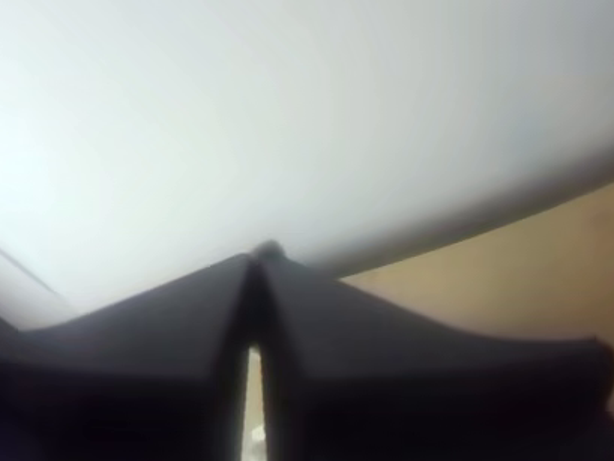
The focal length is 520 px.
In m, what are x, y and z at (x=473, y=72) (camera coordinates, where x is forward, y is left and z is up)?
(0.547, -0.193, 0.172)

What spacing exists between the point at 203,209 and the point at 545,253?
534 mm

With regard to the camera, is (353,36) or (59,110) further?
(59,110)

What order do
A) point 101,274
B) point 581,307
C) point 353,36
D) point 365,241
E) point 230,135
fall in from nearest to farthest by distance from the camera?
point 581,307
point 353,36
point 230,135
point 365,241
point 101,274

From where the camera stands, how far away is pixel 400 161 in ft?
2.211

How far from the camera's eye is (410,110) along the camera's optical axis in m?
0.605

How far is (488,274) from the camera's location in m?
0.554

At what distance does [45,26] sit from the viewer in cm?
59.2

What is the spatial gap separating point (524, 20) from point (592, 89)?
0.132 metres

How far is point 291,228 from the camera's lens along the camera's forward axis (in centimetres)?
82.9

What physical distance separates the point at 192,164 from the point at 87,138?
0.181 metres

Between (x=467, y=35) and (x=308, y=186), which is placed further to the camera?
(x=308, y=186)

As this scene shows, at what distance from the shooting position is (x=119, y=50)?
0.605 metres

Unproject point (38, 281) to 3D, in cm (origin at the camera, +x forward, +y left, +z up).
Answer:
(126.3, 71.7, -16.4)

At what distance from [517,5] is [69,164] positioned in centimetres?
73.2

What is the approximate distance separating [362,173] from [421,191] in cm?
8.8

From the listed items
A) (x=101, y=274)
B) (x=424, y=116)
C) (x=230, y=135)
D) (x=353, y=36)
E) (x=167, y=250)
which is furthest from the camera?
(x=101, y=274)

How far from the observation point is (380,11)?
50.7cm

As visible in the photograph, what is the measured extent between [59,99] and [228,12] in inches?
13.16

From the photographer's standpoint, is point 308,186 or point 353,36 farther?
point 308,186

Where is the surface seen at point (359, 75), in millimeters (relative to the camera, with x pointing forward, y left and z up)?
(578, -63, 177)

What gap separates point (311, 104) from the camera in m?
0.623

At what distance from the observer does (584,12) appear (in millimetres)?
461
